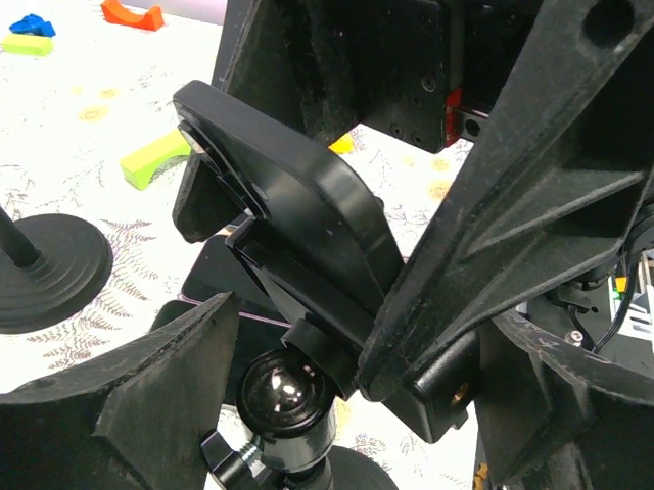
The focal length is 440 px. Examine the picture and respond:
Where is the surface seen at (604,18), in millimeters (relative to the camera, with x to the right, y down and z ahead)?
(43, -35, 64)

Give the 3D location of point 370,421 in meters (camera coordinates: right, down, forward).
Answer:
(0.032, 0.128, 0.315)

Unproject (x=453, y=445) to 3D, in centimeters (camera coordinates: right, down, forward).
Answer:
(9.0, 14.4, 30.5)

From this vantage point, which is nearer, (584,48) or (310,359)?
(584,48)

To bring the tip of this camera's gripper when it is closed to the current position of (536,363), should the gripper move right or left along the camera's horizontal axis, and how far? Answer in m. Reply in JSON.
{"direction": "right", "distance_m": 0.032}

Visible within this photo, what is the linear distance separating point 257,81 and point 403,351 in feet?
0.29

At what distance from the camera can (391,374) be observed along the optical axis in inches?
3.53

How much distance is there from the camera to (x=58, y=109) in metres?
0.53

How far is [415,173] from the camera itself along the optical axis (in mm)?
477

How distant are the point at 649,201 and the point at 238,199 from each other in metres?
0.27

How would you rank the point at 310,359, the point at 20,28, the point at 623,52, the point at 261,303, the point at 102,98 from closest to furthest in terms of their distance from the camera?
1. the point at 623,52
2. the point at 310,359
3. the point at 261,303
4. the point at 102,98
5. the point at 20,28

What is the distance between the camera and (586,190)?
0.09 metres

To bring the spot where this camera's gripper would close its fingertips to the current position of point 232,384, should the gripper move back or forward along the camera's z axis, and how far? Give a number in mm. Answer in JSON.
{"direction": "forward", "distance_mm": 174}

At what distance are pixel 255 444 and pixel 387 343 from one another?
57 mm

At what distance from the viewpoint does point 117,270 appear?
0.39 meters

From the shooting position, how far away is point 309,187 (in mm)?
73

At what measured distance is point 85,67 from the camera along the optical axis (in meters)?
0.58

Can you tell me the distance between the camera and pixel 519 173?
0.07 m

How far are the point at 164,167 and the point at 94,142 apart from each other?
0.09m

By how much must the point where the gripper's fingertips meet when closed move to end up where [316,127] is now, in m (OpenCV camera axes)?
(-0.014, -0.061, 0.004)

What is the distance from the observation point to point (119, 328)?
358mm

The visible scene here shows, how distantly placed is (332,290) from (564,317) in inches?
12.66

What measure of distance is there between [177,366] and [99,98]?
546mm

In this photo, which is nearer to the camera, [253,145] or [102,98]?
[253,145]

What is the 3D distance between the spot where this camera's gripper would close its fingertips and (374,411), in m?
0.20

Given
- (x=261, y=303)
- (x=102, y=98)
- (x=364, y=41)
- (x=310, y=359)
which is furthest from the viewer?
(x=102, y=98)

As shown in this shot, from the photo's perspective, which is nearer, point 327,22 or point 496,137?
point 496,137
